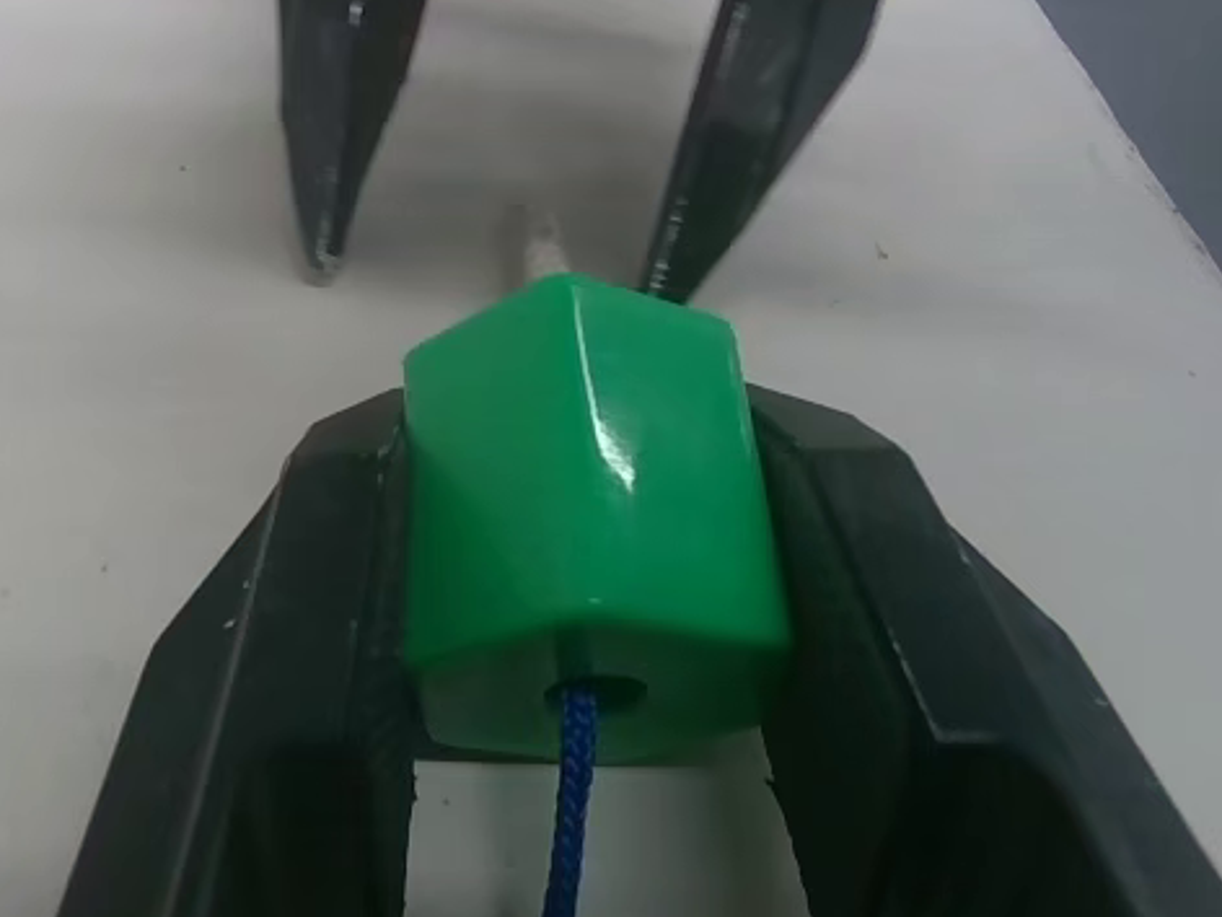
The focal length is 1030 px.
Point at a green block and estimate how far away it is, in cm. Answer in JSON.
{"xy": [594, 542], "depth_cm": 6.9}
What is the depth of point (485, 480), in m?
0.076
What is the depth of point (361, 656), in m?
0.060
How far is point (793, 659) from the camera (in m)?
0.072
